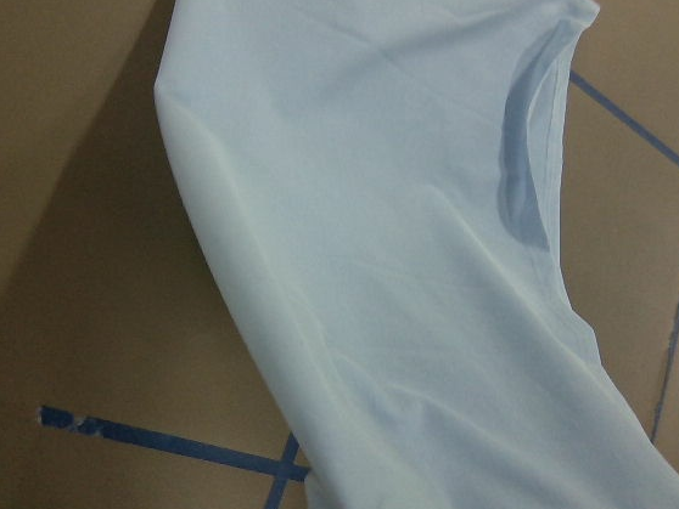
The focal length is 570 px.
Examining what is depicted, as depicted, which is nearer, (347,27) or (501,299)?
(347,27)

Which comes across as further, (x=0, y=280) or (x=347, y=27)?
(x=347, y=27)

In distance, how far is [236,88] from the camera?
1.063ft

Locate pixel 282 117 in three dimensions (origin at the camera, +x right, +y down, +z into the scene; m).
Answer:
(-0.034, -0.083, 0.342)

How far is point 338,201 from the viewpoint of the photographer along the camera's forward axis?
0.359 m

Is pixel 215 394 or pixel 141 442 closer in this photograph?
pixel 141 442

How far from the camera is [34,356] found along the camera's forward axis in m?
0.292

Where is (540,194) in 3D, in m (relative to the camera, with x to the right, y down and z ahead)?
(0.160, -0.048, 0.454)

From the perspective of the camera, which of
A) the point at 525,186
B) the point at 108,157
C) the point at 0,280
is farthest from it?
the point at 525,186

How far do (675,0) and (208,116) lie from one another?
54.1 centimetres

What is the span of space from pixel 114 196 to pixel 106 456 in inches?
5.65

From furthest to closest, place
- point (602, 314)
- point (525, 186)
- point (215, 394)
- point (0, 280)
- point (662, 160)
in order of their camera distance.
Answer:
point (662, 160), point (602, 314), point (525, 186), point (215, 394), point (0, 280)

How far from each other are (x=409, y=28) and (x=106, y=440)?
0.324 metres

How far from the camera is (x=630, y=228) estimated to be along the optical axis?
0.551 m

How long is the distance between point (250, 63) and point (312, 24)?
53mm

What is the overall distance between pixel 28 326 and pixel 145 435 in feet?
0.284

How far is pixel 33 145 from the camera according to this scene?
0.296m

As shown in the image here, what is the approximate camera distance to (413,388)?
36.8 centimetres

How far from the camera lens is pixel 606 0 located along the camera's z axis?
1.748ft

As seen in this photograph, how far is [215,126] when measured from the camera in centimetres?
31.2

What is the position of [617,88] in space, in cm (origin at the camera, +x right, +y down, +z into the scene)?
(26.4, -15.8, 54.0)

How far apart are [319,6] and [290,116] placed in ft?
0.249

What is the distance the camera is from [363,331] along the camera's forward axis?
360 mm
